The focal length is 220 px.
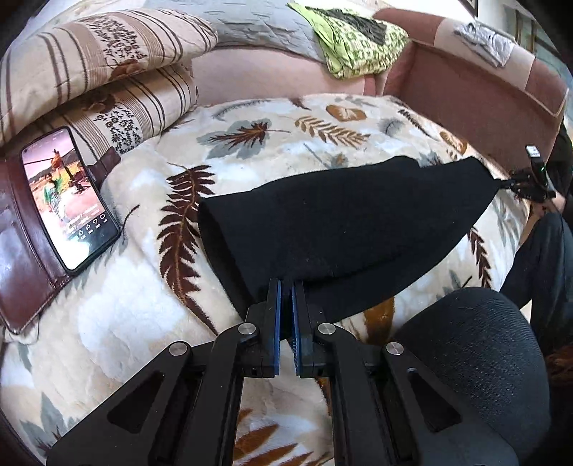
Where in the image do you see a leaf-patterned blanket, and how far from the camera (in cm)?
(143, 315), 12.7 cm

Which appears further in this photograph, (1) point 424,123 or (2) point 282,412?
(1) point 424,123

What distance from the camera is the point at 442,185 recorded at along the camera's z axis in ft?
0.79

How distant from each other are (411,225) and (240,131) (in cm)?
30.5

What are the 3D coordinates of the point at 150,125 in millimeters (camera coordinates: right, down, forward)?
(-212, -172, 271)

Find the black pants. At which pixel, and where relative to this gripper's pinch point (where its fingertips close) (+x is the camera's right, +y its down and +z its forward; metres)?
(344, 229), offset (0.046, -0.038, 0.032)

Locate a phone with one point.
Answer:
(68, 201)

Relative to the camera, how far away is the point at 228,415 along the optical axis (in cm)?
4.2

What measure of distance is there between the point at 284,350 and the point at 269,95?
0.68 metres

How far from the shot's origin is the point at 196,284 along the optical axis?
5.21 inches

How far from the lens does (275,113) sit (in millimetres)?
421

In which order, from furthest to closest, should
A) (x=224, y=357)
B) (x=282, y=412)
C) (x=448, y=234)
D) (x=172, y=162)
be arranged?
(x=172, y=162) → (x=448, y=234) → (x=282, y=412) → (x=224, y=357)

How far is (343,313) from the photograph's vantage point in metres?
0.14

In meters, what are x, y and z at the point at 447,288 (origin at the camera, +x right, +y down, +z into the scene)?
(0.168, 0.056, 0.176)

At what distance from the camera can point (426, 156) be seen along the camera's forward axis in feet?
1.23

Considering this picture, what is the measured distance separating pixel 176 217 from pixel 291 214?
0.10m

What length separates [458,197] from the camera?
0.22 metres

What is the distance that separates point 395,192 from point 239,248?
0.16 m

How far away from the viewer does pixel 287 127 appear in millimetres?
361

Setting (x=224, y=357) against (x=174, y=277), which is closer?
(x=224, y=357)

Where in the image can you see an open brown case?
(22, 258)
